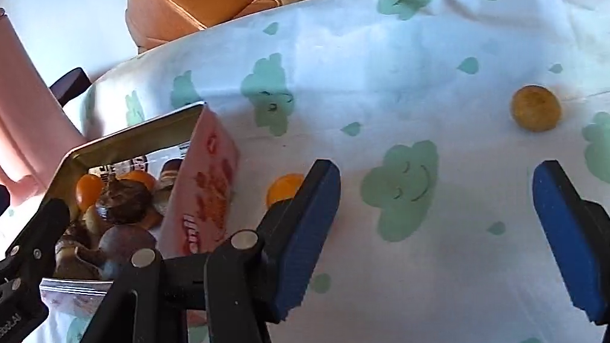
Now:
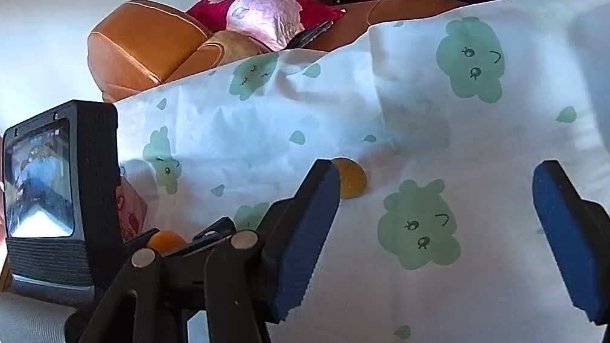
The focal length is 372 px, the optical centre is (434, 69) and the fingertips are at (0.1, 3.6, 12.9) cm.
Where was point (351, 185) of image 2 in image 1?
[545, 117]
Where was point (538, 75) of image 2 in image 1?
out of view
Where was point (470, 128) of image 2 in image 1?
out of view
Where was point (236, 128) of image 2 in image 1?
[390, 53]
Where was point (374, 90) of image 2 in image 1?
[566, 17]
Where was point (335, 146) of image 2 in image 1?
[517, 75]
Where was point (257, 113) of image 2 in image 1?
[423, 34]
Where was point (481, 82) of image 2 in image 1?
out of view
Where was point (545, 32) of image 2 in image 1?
out of view
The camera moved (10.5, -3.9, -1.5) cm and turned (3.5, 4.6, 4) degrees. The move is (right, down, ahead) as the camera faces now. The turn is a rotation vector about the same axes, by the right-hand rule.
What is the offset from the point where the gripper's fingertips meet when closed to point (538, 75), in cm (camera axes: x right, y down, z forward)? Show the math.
In image 1: out of view, so can't triangulate
Depth ≈ 24.3 cm
Right of the camera ≈ 7.0 cm
Down from the camera ≈ 0.4 cm
From the fingertips = (right, down, depth) − fingertips = (7.0, 0.4, 24.3) − (0.1, 3.6, 12.9) = (6.9, -3.2, 11.4) cm
If I closed now, would that point be between the fingertips? no
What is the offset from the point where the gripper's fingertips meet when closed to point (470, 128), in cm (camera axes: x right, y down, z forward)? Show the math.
In image 1: out of view, so can't triangulate
Depth ≈ 24.7 cm
Right of the camera = (x − centre x) × depth / focal length = (470 − 434) × 24.7 / 372 = 2.4 cm
Down from the camera = (y − centre y) × depth / focal length = (128 − 69) × 24.7 / 372 = 3.9 cm
From the fingertips = (right, down, depth) − fingertips = (2.4, 3.9, 24.7) − (0.1, 3.6, 12.9) = (2.3, 0.3, 11.8) cm
If I closed now, would that point be between the fingertips? no
